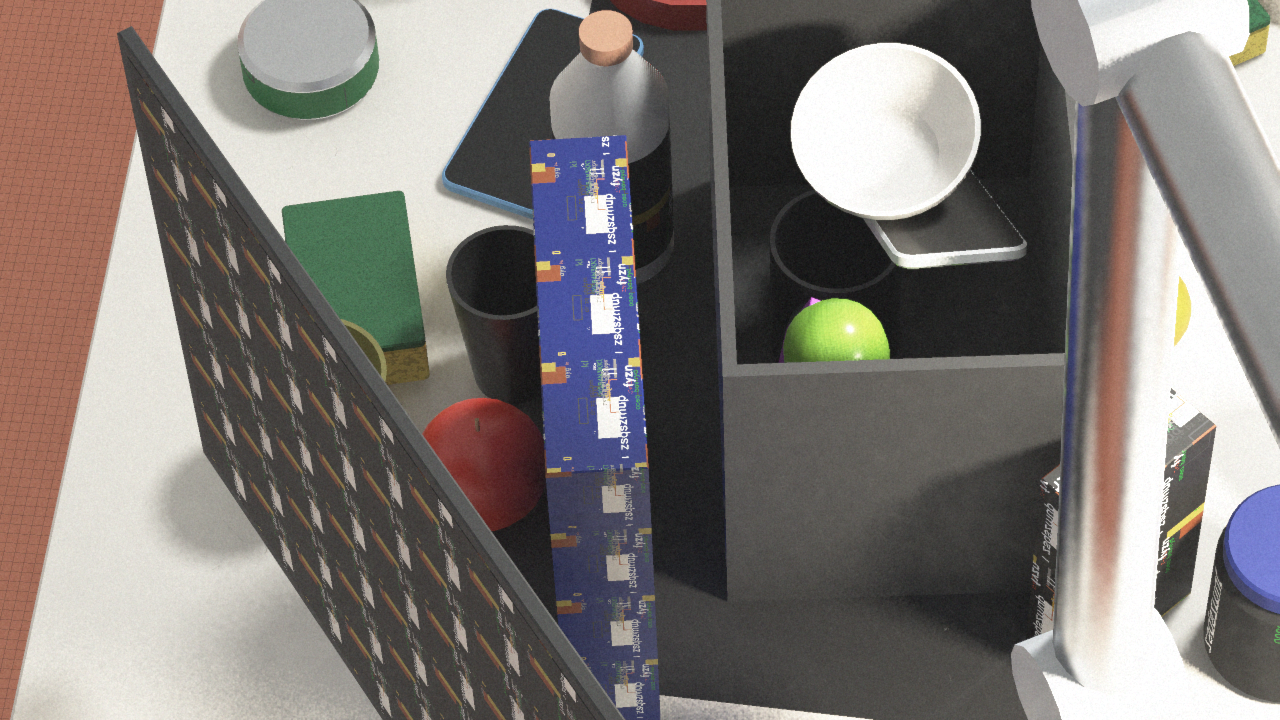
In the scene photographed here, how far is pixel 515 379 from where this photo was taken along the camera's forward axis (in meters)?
2.35

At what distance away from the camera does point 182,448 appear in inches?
93.16

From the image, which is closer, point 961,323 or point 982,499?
point 982,499

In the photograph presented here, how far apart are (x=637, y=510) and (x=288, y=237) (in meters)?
0.43

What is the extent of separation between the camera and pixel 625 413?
2.04 m

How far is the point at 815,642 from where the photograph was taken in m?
2.28

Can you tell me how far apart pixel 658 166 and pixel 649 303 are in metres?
0.10

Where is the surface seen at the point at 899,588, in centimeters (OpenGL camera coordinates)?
(14.6, -12.8, -228.7)

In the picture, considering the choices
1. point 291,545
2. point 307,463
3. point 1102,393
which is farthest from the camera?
point 291,545

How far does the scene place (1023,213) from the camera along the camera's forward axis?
2.44 m

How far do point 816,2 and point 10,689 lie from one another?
107.1 cm

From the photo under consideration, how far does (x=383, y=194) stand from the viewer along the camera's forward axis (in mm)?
2419

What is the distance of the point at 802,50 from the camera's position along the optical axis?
2358 mm

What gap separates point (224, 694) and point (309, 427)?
37.5 cm

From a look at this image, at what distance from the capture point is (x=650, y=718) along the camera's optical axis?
221.9cm

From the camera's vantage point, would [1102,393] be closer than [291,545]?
Yes

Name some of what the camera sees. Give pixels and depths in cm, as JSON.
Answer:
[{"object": "bowl", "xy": [886, 131], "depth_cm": 230.6}, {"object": "cup", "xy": [498, 310], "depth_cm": 237.8}]

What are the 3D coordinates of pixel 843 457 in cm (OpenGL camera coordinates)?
(10.9, -5.2, -217.8)
